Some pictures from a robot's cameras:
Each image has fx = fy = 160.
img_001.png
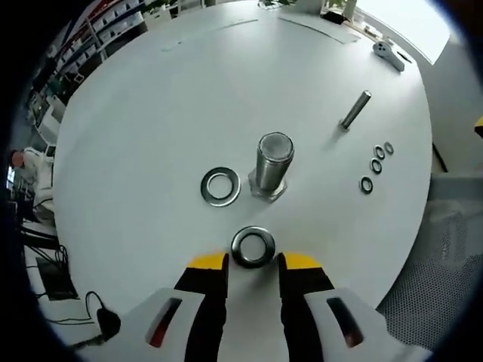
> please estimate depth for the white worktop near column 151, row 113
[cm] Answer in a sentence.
From where the picture was taken, the white worktop near column 151, row 113 is about 17.3 cm away.
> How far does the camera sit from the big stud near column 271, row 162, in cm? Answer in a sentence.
The big stud near column 271, row 162 sits 7.9 cm from the camera.
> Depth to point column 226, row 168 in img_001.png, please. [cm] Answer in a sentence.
The camera sees point column 226, row 168 in img_001.png at a depth of 14.7 cm.
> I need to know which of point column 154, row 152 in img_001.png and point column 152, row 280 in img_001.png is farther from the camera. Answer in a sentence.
As for point column 154, row 152 in img_001.png and point column 152, row 280 in img_001.png, the farther away is point column 154, row 152 in img_001.png.
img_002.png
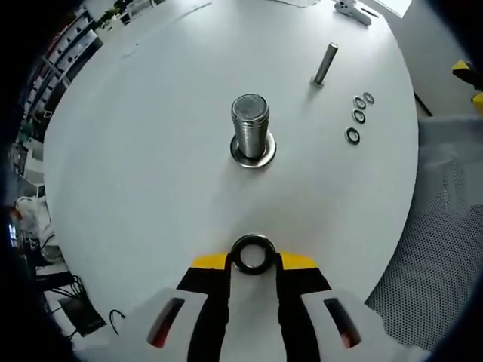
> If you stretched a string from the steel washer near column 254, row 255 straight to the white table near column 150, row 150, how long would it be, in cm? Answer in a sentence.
The real-world distance between the steel washer near column 254, row 255 and the white table near column 150, row 150 is approximately 14.4 cm.
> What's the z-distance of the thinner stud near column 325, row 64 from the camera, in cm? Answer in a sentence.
The thinner stud near column 325, row 64 has a depth from the camera of 11.7 cm.
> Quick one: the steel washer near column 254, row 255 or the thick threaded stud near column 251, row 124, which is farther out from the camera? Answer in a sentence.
From the camera's viewpoint, the farther of the thick threaded stud near column 251, row 124 and the steel washer near column 254, row 255 is the steel washer.
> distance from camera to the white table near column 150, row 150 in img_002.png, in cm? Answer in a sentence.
The image puts the white table near column 150, row 150 in img_002.png at a depth of 14.1 cm.
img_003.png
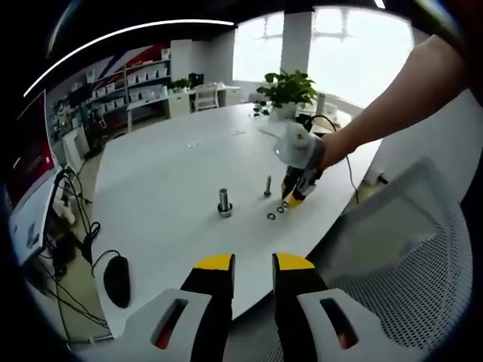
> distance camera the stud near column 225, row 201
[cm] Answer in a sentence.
The depth of the stud near column 225, row 201 is 34.2 cm.
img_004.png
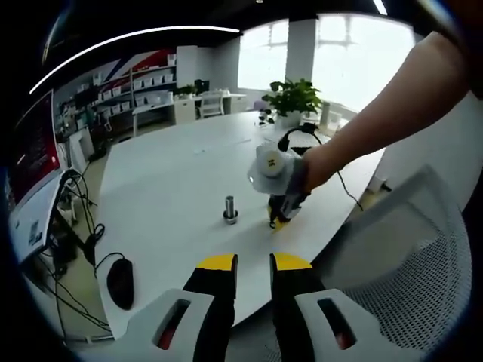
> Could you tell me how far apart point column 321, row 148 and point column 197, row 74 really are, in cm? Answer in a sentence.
Between point column 321, row 148 and point column 197, row 74, the distance is 609.5 cm.
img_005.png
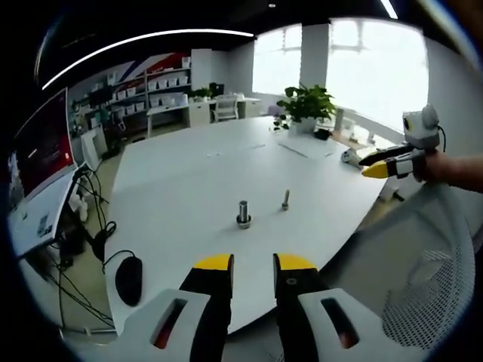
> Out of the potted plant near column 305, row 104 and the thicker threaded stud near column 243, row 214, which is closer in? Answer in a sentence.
Of the potted plant near column 305, row 104 and the thicker threaded stud near column 243, row 214, the camera is closer to the thicker threaded stud.
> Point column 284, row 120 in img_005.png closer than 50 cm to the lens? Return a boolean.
False
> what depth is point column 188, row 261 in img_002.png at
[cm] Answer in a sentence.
The estimated depth of point column 188, row 261 in img_002.png from the camera is 12.4 cm.
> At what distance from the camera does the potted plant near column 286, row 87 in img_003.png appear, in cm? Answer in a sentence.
The potted plant near column 286, row 87 in img_003.png sits 90.6 cm from the camera.
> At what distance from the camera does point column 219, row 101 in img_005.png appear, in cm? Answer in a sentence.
From where the picture was taken, point column 219, row 101 in img_005.png is about 290.9 cm away.
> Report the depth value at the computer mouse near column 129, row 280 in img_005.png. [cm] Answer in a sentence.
Relative to the camera, the computer mouse near column 129, row 280 in img_005.png sits at a depth of 20.0 cm.
